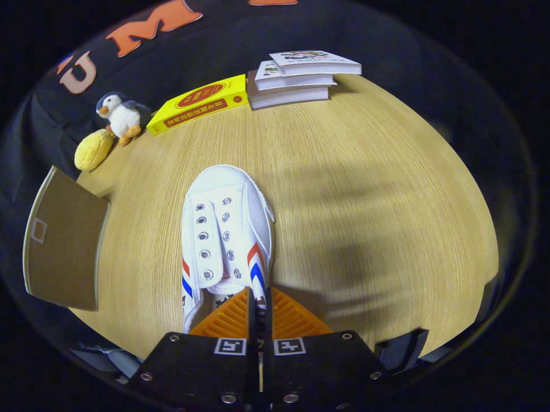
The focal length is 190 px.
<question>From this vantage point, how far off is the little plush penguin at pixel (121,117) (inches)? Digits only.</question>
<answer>13.5</answer>
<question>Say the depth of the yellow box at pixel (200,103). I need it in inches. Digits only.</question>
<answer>13.1</answer>
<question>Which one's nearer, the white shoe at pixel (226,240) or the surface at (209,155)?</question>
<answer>white shoe at pixel (226,240)</answer>
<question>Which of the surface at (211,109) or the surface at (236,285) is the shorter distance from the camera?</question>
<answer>surface at (236,285)</answer>
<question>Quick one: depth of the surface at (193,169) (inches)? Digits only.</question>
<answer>10.5</answer>
